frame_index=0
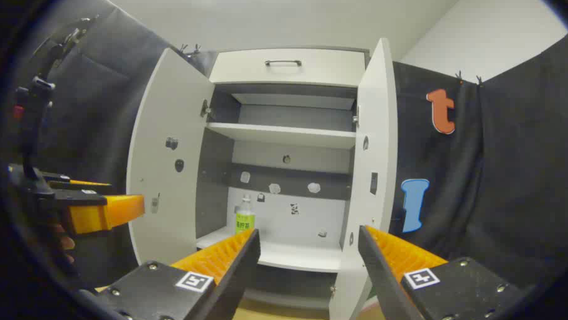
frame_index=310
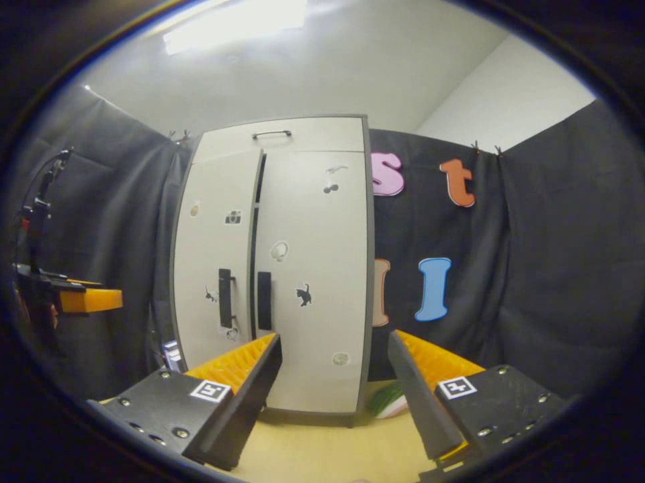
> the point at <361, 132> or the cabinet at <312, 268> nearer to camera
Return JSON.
{"estimate": "cabinet at <312, 268>"}
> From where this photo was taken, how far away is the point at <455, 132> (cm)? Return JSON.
{"estimate_cm": 133.4}
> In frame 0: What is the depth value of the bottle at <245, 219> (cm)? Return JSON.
{"estimate_cm": 64.5}
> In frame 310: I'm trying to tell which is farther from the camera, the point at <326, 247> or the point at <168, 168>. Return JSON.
{"estimate": "point at <168, 168>"}
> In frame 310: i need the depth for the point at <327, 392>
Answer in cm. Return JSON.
{"estimate_cm": 41.1}
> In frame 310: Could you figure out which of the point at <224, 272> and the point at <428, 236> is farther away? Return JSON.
{"estimate": "point at <428, 236>"}
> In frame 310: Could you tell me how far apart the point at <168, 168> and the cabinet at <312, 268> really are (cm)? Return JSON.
{"estimate_cm": 97.8}
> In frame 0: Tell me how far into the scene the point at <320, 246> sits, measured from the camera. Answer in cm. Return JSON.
{"estimate_cm": 75.1}
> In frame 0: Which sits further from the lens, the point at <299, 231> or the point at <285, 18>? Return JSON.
{"estimate": "point at <285, 18>"}
